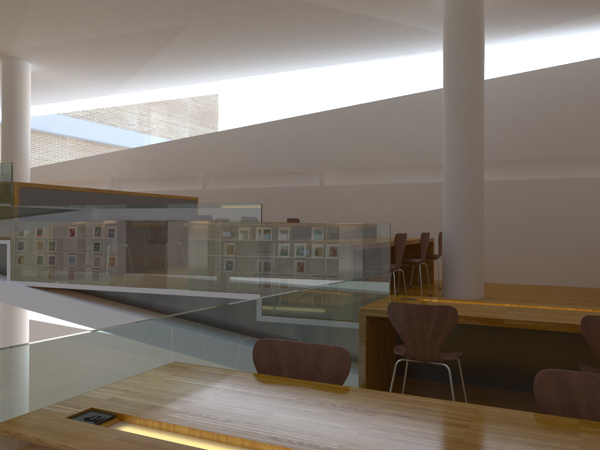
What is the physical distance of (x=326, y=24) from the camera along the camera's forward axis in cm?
691

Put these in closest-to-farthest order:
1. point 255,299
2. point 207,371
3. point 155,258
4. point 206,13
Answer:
point 207,371
point 255,299
point 155,258
point 206,13

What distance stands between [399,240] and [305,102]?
4.55 m

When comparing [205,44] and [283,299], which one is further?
[205,44]

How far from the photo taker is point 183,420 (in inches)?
56.0

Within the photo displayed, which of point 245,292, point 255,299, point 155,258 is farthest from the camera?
point 155,258

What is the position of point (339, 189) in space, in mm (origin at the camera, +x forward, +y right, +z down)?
(8241, 608, -534)

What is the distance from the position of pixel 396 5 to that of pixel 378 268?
3.59m

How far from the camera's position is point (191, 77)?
358 inches

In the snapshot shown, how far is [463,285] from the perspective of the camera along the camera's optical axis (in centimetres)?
561

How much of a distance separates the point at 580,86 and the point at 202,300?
5.40m

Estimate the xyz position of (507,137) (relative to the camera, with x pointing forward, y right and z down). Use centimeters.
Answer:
(722, 276, -116)

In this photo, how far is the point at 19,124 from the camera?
8.74 metres

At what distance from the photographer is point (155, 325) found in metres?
2.00

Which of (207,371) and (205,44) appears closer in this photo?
(207,371)

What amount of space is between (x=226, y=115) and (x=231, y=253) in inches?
203

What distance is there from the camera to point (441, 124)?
759 cm

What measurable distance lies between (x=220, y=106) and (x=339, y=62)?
2.30 metres

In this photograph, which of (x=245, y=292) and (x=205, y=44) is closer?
(x=245, y=292)

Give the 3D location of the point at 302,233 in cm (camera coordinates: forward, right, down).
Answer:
(440, 2, 7)

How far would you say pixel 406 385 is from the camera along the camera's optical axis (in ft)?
12.5

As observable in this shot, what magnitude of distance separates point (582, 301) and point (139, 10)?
20.0 feet

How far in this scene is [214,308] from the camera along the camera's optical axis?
230 centimetres
